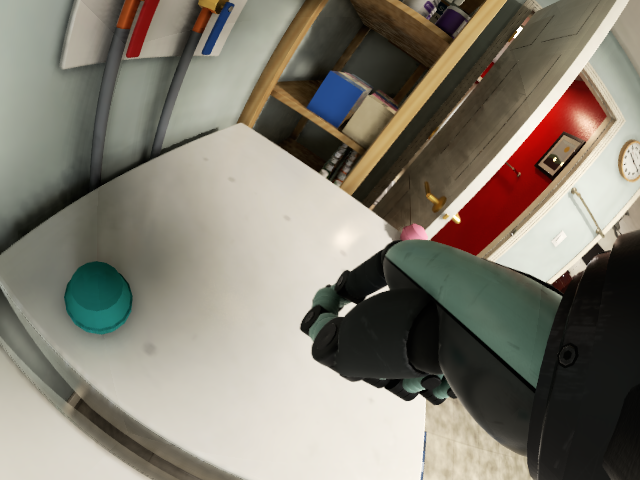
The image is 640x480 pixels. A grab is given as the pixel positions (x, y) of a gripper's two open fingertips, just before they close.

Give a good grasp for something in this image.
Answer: [[54, 307], [143, 297]]

